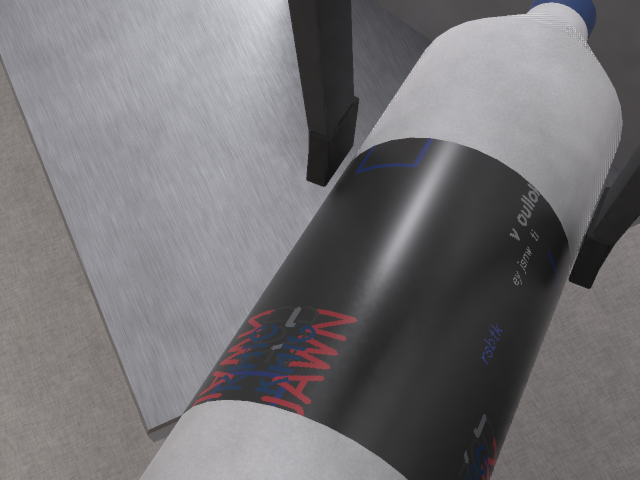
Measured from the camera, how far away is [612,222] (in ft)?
0.960

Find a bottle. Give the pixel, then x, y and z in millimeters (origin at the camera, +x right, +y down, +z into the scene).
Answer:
[420, 271], at (29, 9, 276)

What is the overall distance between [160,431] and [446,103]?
0.325 m

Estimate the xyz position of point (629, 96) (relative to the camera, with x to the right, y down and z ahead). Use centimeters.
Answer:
(18.2, -8.5, 56.7)

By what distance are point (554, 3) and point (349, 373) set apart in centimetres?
23.9

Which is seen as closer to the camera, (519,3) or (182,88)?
(519,3)

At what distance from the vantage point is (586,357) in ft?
4.017

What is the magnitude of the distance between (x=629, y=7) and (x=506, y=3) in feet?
0.289

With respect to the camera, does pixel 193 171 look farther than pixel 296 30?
Yes

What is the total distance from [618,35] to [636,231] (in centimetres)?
80.5

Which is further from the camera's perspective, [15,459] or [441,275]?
[15,459]

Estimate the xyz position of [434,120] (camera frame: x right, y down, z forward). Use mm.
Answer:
(39, -40, 324)

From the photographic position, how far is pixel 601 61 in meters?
0.559

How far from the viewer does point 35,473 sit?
1172mm

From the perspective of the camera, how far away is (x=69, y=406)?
3.943 ft

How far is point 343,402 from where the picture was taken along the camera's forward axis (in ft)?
0.802

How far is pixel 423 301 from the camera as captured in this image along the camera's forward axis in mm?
269

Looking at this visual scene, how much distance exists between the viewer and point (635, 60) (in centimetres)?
53.9
